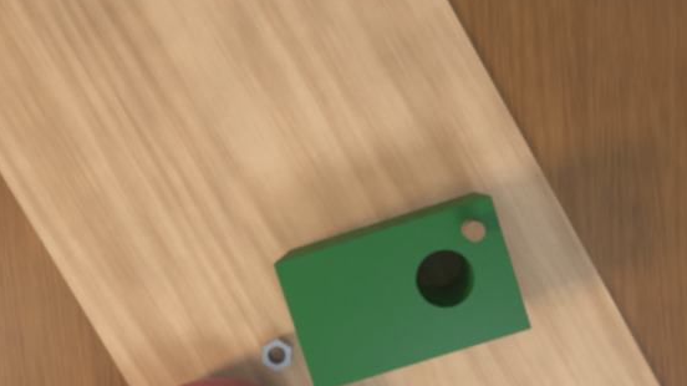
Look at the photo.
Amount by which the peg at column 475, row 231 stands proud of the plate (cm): 1.4
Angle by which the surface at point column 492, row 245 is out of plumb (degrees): 90
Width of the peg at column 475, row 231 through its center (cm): 1.1
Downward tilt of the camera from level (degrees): 85
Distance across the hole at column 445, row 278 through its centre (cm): 3.5
